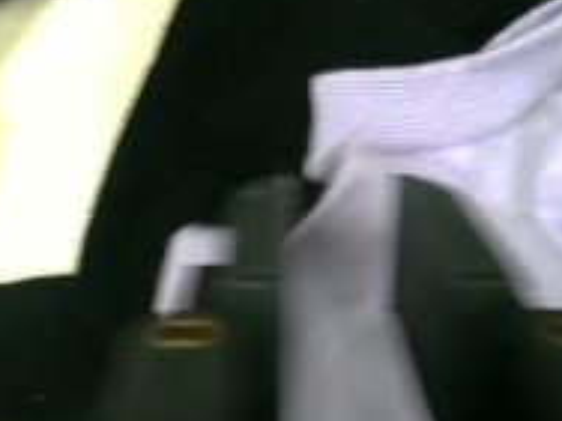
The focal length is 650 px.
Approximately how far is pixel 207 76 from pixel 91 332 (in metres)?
0.067

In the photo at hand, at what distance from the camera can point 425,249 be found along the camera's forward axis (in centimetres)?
8.9

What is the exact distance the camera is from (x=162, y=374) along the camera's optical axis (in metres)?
0.064

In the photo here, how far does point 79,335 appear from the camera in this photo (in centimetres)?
15.3

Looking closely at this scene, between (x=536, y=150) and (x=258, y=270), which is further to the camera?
(x=536, y=150)

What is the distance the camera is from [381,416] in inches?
4.64

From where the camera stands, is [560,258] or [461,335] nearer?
[461,335]

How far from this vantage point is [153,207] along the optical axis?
13.2 centimetres

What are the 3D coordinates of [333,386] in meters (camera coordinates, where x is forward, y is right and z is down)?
(0.114, 0.009, 0.031)

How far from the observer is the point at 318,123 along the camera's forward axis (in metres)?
0.121

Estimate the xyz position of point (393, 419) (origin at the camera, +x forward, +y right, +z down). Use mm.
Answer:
(119, 20, 38)

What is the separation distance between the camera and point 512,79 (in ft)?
0.426

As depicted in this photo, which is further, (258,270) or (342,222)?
(342,222)

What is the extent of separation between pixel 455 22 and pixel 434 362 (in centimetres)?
8.6

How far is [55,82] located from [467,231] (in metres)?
0.115

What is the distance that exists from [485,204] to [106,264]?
0.078 metres

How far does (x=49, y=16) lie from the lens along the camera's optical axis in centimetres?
16.7

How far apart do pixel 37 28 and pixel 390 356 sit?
12.1 cm

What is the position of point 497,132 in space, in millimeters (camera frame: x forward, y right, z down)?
(130, 44, -16)

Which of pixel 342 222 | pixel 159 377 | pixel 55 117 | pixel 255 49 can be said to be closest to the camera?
pixel 159 377

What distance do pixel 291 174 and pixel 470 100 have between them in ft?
0.134

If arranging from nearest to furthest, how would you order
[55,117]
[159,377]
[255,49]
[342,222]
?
[159,377] < [342,222] < [255,49] < [55,117]

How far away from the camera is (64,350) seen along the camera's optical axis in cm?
15.3
